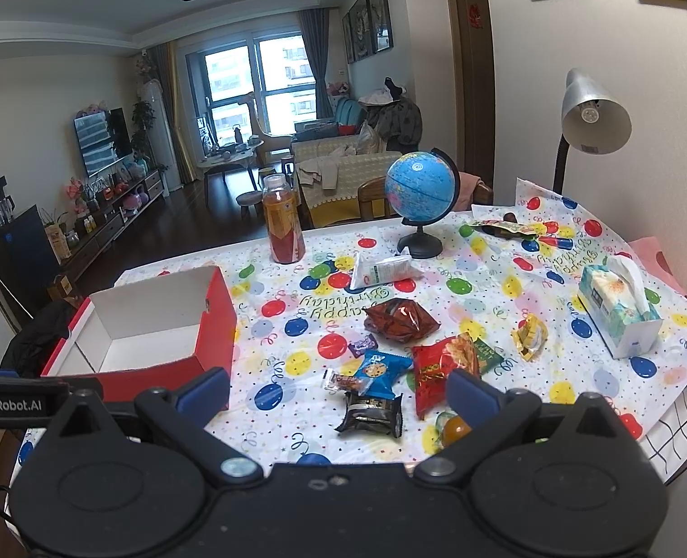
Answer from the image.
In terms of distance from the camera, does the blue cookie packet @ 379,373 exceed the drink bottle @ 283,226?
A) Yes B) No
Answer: B) No
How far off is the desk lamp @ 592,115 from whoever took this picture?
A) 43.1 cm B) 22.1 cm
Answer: A) 43.1 cm
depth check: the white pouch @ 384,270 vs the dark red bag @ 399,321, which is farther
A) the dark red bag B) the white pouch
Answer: B) the white pouch
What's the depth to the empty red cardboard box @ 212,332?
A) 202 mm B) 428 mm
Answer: B) 428 mm
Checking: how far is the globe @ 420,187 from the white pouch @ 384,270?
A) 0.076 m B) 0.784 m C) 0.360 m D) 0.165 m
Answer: D) 0.165 m
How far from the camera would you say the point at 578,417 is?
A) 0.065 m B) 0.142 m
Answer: A) 0.065 m
